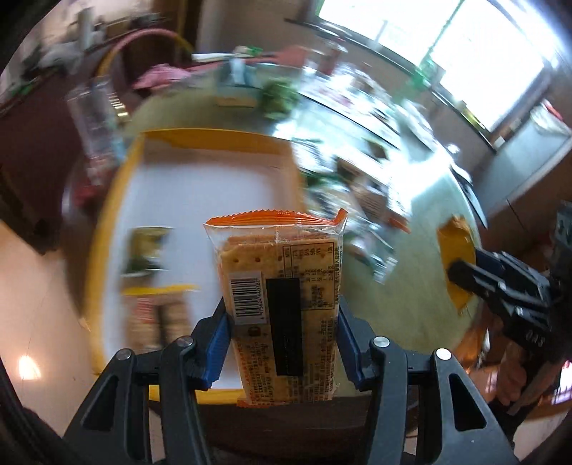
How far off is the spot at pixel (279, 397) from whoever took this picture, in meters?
Around 0.101 m.
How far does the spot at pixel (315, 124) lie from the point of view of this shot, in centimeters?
It's 42.7 cm away.
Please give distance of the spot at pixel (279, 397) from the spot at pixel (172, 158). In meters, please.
I'd say 0.307 m.
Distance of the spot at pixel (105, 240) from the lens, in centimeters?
Looks like 18.5 cm.
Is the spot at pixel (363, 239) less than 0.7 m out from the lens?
yes
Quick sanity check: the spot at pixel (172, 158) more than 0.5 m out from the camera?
no
